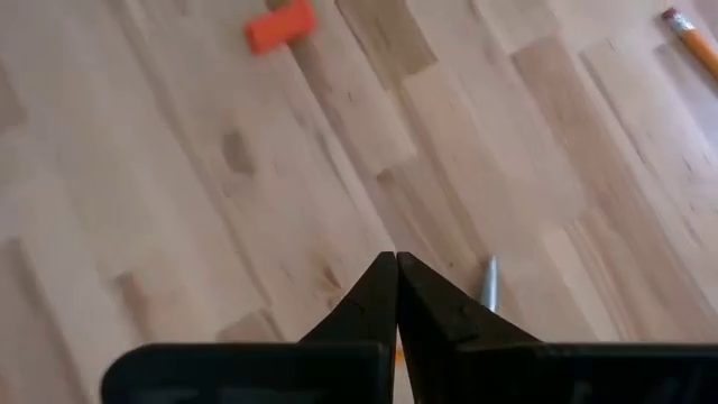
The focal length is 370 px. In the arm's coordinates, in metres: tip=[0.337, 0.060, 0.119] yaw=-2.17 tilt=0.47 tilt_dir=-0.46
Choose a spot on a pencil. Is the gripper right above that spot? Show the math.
Pencil: pixel (697, 44)
Where the gripper would land: (396, 252)
Offset right in the image ~ 0.208 m
Offset up in the image ~ 0.144 m
Image right, in the arm's axes = (cos(yaw), sin(yaw)) = (cos(-2.17), sin(-2.17)) = (-0.564, -0.826)
Image up, in the arm's axes = (-sin(yaw), cos(yaw)) = (0.826, -0.564)
Move = offset right * image right + offset up * image up = 0.208 * (-0.564, -0.826) + 0.144 * (0.826, -0.564) = (0.002, -0.253) m
New position = tip + move = (0.337, 0.060) + (0.002, -0.253) = (0.339, -0.193) m
Distance to move = sqrt(0.002**2 + (-0.253)**2) = 0.253 m
Lined up (within 0.02 m)? 0.253 >= 0.02, so no
